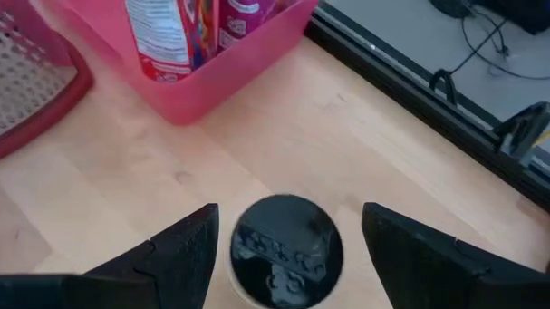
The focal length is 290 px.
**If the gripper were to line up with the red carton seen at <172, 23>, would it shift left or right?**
Looks like left.

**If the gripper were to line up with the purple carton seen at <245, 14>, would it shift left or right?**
Looks like left.

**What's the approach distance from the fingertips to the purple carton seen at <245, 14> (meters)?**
Looks like 0.156 meters.

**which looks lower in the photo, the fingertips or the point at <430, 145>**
The fingertips are lower in the photo.

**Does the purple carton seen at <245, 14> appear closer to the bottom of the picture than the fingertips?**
No.

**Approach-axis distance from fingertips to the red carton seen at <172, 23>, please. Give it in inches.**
3.8 inches along the approach axis.

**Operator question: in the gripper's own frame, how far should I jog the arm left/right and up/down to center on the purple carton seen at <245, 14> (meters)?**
Move the gripper 0.023 meters to the left and 0.086 meters up.

